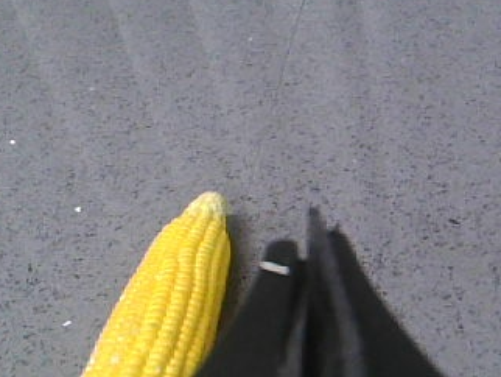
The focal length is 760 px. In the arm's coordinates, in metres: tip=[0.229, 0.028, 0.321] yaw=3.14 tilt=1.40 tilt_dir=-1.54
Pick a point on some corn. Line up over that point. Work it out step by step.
Corn: at (157, 334)
Where the gripper would land: below the picture
Offset right in the picture ≈ -0.096 m
Offset up in the picture ≈ 0.145 m
Picture right, in the arm's axes = (cos(yaw), sin(yaw)) = (cos(3.14), sin(3.14)) = (-1.000, 0.002)
Picture up, in the arm's axes = (-sin(yaw), cos(yaw)) = (-0.002, -1.000)
Move = offset right · picture right + offset up · picture up = -0.096 · (-1.000, 0.002) + 0.145 · (-0.002, -1.000) = (0.096, -0.145) m
New position = tip + move = (0.229, 0.028) + (0.096, -0.145) = (0.325, -0.117) m
Distance to move = √(0.096² + (-0.145)²) = 0.174 m
Lined up to begin with (within 0.02 m)? 0.174 ≥ 0.02, so no
